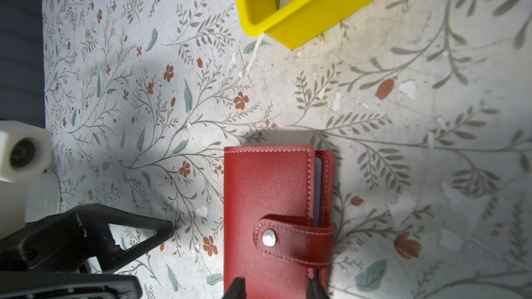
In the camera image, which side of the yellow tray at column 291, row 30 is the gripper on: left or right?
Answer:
Left
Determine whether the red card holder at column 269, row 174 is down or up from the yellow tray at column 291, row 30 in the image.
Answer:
Down
